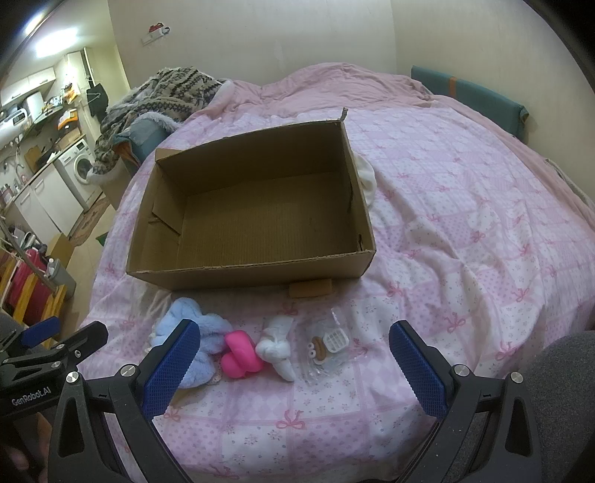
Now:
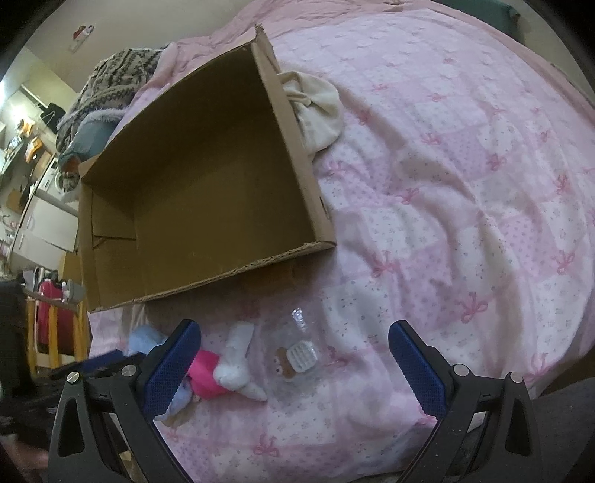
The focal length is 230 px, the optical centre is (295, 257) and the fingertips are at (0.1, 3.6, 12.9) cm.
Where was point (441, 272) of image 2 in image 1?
[433, 299]
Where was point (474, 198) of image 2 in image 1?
[459, 258]
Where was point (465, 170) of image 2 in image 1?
[454, 241]
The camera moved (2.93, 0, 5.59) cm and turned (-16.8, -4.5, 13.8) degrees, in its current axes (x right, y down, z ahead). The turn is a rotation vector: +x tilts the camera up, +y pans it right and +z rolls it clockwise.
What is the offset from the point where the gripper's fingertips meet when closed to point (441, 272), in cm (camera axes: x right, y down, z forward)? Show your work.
Match in image 1: (433, 299)
Lens distortion: too large to triangulate
Depth ≈ 14.7 cm
Right of the camera ≈ 11.0 cm
Down from the camera ≈ 1.1 cm
From the fingertips = (right, down, depth) − fingertips = (11.0, 1.1, 14.7) − (0.1, 3.6, 12.9) = (10.9, -2.5, 1.8) cm
Between the fingers? no
